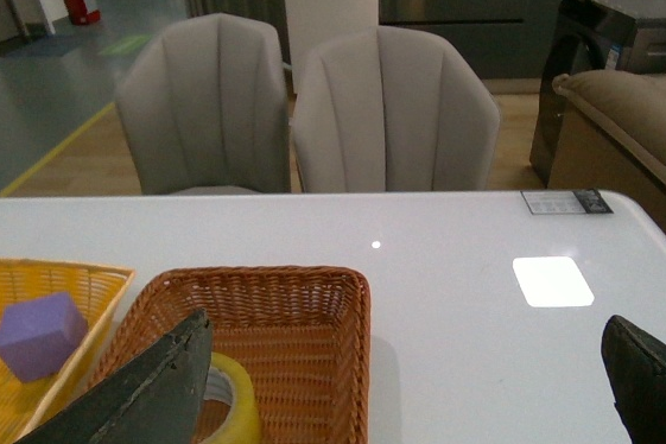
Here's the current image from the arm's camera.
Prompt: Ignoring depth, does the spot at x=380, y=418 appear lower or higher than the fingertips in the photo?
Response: In the photo, the spot at x=380, y=418 appears lower than the fingertips.

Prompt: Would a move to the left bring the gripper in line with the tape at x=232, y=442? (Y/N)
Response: Y

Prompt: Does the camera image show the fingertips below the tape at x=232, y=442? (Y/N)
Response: N.

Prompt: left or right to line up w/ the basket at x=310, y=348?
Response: That's left.

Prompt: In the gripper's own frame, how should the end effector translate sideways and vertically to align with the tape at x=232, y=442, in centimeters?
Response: Move the gripper 11.2cm left and 25.4cm down.

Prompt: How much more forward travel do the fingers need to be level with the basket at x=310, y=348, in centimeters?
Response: Looks like 29.4cm.

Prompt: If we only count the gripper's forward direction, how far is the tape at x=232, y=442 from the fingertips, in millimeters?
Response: 149mm forward.

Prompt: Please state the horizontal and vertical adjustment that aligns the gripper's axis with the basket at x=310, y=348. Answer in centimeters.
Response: The gripper should go 7.1cm left and 30.1cm down.

